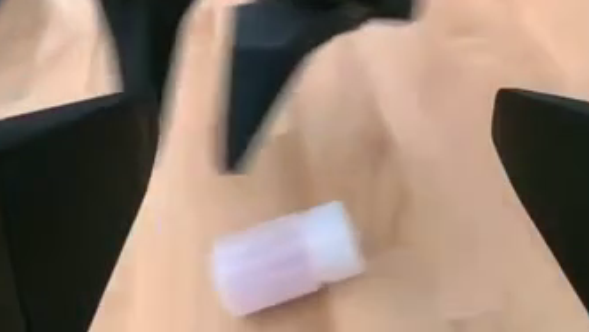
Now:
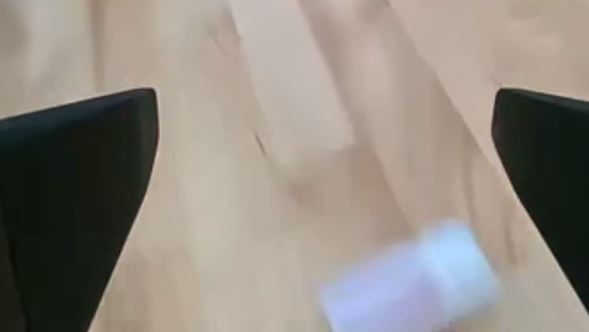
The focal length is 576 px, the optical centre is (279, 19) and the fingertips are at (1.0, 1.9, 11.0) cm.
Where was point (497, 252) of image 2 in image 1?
[380, 234]
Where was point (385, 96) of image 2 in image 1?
[325, 95]
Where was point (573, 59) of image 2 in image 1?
[496, 75]
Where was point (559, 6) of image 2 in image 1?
[498, 27]
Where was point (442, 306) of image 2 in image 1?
[310, 271]
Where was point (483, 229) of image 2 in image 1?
[372, 216]
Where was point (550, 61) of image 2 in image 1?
[478, 76]
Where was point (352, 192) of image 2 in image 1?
[272, 172]
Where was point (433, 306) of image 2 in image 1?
[302, 270]
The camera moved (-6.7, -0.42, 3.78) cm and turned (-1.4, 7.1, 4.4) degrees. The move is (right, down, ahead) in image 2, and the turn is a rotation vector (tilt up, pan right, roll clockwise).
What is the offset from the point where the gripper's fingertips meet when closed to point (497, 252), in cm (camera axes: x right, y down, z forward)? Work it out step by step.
In image 1: (380, 234)
Lens distortion: small
Corrected for the turn = (380, 234) rotated by (1.4, -7.1, -4.4) degrees = (322, 209)
Shift in x = 322 - 497 = -175 px
Pixels from centre = 322 - 279 = 43 px
Depth = (focal length * move right - pixels from centre * move ahead) / shift = (576 * (-6.7) - 43 * 3.78) / (-175) = (-3859.2 - 162.54) / (-175) = -4021.74 / (-175) = 23.0 cm
Right of the camera = (x - centre x) * depth / focal length = (497 - 279) * 23.0 / 576 = 8.7 cm
Down from the camera = (y - centre y) * depth / focal length = (252 - 19) * 23.0 / 576 = 9.3 cm
From the fingertips = (right, down, depth) - fingertips = (8.7, 9.3, 23.0) - (1.0, 1.9, 11.0) = (7.7, 7.4, 12.0) cm
Between the fingers? no
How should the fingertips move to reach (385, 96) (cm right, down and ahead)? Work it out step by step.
In image 1: (325, 95)
Lens distortion: small
Corrected for the turn = (325, 95) rotated by (1.4, -7.1, -4.4) degrees = (259, 80)
Shift in x = 259 - 385 = -126 px
Pixels from centre = 259 - 279 = -20 px
Depth = (focal length * move right - pixels from centre * move ahead) / shift = (576 * (-6.7) - (-20) * 3.78) / (-126) = (-3859.2 - (-75.6)) / (-126) = -3783.6 / (-126) = 30.0 cm
Right of the camera = (x - centre x) * depth / focal length = (385 - 279) * 30.0 / 576 = 5.5 cm
Down from the camera = (y - centre y) * depth / focal length = (96 - 19) * 30.0 / 576 = 4.0 cm
From the fingertips = (right, down, depth) - fingertips = (5.5, 4.0, 30.0) - (1.0, 1.9, 11.0) = (4.5, 2.1, 19.0) cm
Between the fingers? no
